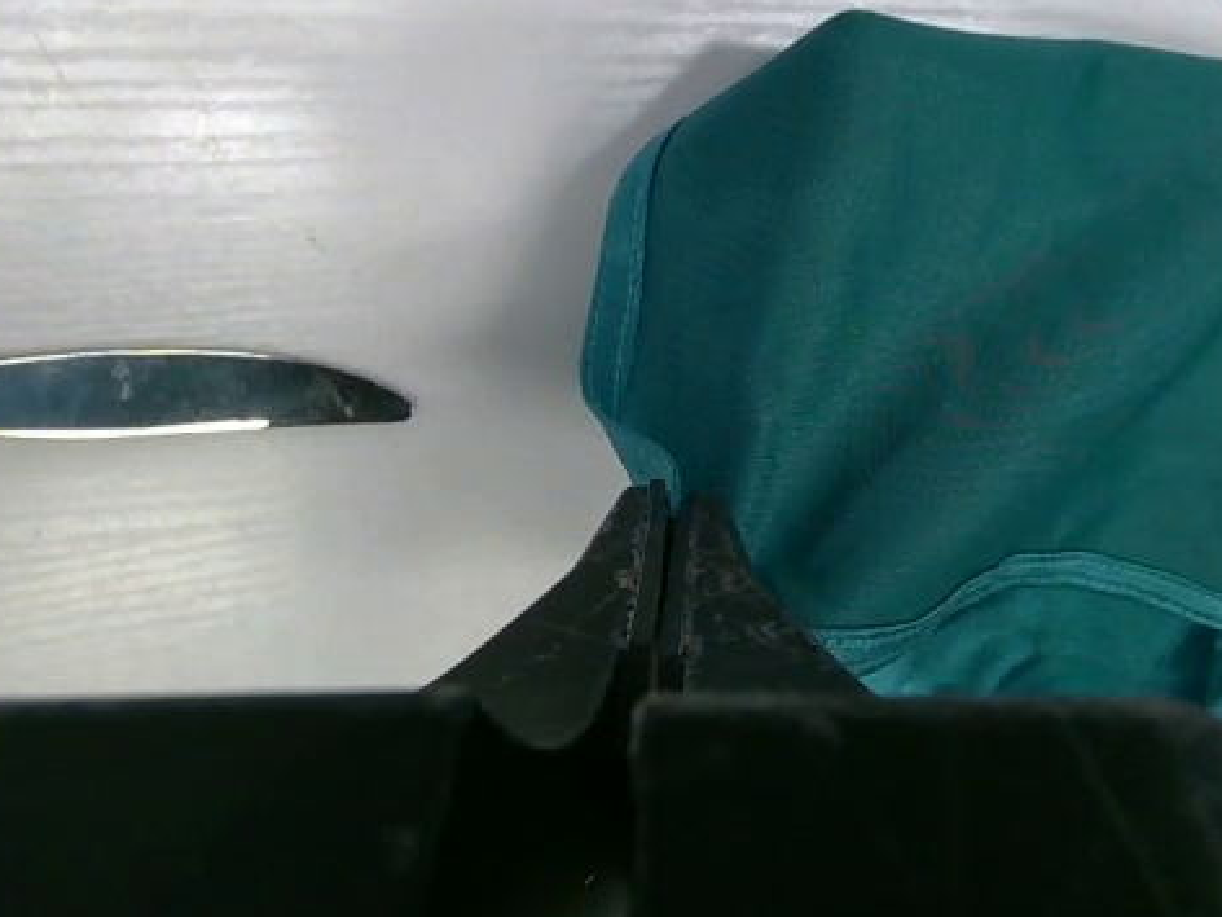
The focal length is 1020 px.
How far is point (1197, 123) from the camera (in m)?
0.210
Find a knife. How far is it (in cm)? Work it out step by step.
Position in the image: (68, 392)
Edges: (142, 350), (146, 433)
Size in the image = √((146 - 142)² + (433 - 350)²) = 83 px
Physical size ≈ 1.6 cm
Distance from the camera = focal length × physical size / size in the image = 1020 × 1.6 / 83 = 19.7 cm
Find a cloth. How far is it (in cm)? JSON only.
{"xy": [1086, 366], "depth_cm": 20.7}
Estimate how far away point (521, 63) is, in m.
0.197
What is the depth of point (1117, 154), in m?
0.207
